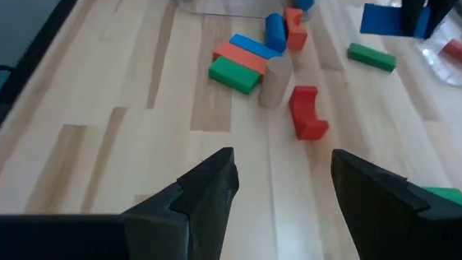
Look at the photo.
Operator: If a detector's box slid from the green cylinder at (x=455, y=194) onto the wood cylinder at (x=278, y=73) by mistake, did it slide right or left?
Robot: left
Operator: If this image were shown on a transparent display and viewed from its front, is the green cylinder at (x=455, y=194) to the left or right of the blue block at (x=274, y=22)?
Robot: right
